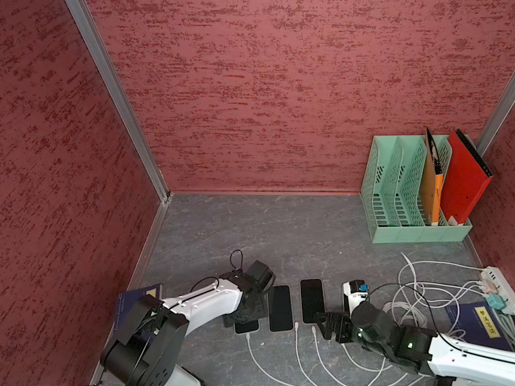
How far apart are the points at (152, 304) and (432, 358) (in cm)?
49.4
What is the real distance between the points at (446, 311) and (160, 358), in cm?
82.0
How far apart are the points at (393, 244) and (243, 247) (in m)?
0.535
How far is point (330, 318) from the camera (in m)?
0.705
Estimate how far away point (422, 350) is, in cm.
57.2
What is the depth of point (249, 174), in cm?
120.1
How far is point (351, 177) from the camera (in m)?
1.213
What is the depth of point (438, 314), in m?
0.928
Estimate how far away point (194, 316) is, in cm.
50.6
